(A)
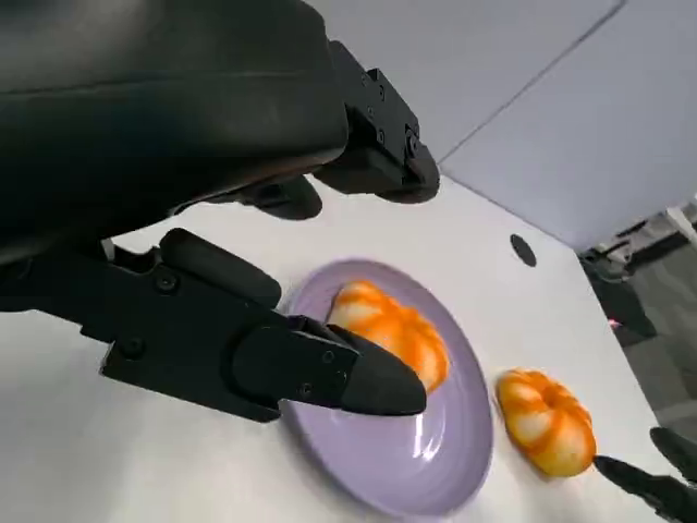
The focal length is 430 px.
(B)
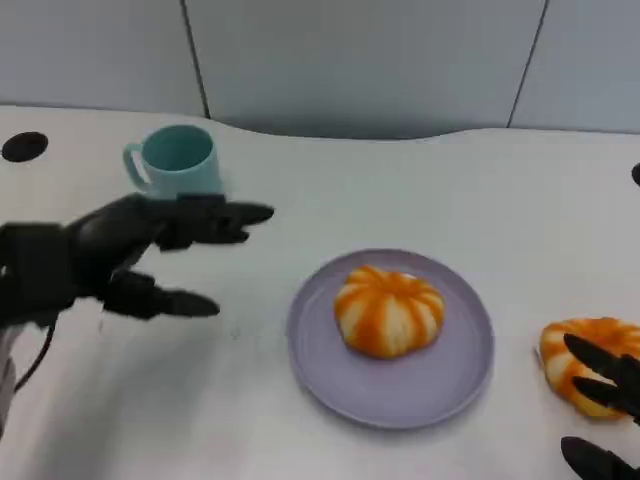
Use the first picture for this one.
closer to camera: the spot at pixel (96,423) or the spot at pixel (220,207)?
The spot at pixel (96,423).
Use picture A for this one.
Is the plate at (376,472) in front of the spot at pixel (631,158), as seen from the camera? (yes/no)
Yes.
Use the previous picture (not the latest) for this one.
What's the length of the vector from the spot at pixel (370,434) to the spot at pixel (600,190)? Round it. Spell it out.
Fifty-four centimetres.
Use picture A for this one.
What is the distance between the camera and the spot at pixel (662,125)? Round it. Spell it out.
Fifty-four centimetres.
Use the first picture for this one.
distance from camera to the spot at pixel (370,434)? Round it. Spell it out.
Thirty-one centimetres.
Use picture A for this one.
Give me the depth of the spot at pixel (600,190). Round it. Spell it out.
Sixty-four centimetres.
